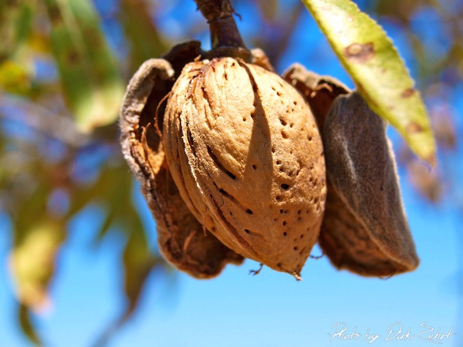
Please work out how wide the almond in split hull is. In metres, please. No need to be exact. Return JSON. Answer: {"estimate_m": 0.02}
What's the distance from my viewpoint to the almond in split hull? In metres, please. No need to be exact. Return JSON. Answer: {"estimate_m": 0.12}
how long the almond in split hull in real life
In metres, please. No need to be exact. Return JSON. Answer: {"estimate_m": 0.03}
